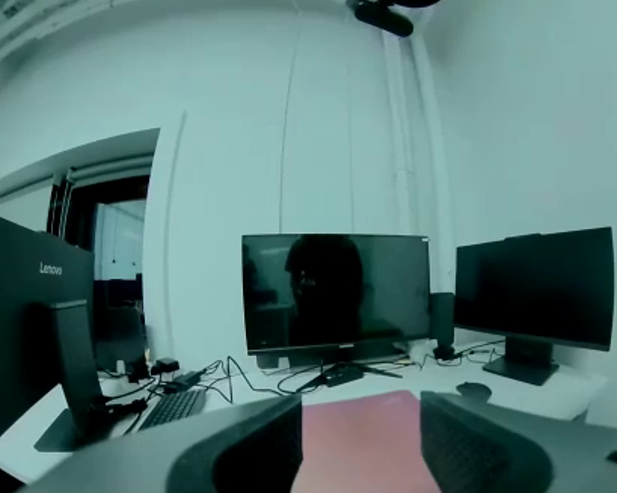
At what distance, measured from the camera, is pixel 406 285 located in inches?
27.93

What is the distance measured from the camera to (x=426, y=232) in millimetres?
997

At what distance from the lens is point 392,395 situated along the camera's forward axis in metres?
0.49

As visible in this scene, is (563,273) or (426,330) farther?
(426,330)

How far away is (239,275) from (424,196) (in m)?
0.92

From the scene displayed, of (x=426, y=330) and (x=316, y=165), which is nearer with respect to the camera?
(x=426, y=330)

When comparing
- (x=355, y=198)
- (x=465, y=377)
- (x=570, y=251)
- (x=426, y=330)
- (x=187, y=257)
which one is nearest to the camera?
(x=570, y=251)

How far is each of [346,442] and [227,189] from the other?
3.175ft

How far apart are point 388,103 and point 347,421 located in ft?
4.63

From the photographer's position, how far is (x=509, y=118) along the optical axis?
78.5 cm

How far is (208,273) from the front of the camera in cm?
90.8

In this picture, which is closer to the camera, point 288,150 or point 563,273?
point 563,273

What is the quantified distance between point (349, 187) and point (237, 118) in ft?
1.98

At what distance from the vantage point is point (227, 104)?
3.379 ft

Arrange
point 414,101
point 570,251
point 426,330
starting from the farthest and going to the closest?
point 414,101 → point 426,330 → point 570,251

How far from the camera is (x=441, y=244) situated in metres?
0.95

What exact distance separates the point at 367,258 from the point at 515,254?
19.52 inches

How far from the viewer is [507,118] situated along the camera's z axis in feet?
2.60

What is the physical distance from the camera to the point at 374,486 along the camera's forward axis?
0.712 feet

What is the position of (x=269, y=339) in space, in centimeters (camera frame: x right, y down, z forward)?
(-12.9, 28.2, 67.0)

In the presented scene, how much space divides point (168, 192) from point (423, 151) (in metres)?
1.21

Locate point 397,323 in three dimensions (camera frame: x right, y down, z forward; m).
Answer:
(0.293, 0.256, 0.686)

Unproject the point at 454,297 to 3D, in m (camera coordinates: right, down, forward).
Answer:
(0.611, 0.204, 0.806)
